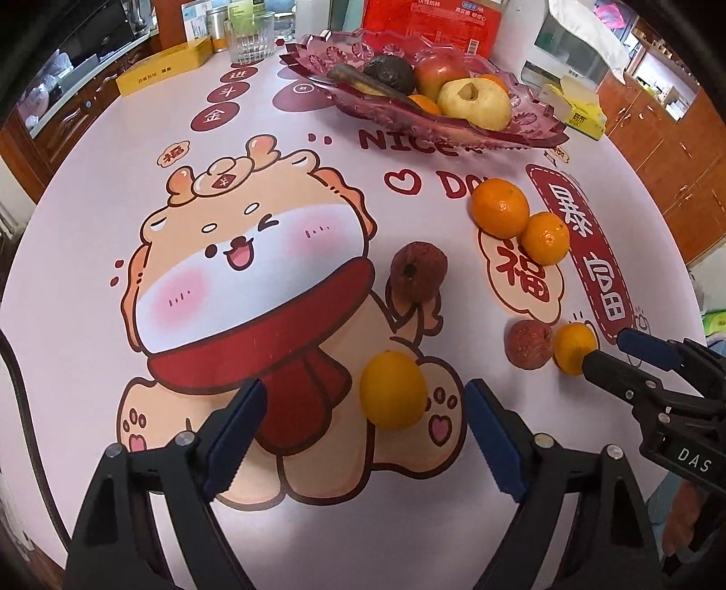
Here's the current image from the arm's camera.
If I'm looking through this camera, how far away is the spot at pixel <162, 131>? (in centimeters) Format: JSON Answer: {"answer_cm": 20.4}
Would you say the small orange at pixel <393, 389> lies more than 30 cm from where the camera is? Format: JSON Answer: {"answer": false}
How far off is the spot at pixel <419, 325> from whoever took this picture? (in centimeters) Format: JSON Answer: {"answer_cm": 15.4}
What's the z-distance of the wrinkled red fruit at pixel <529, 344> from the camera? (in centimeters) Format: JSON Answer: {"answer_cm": 13.4}
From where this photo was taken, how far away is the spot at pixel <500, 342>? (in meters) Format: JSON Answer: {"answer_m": 0.156}
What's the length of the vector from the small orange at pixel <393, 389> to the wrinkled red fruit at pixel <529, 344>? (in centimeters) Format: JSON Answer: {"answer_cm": 8.3}
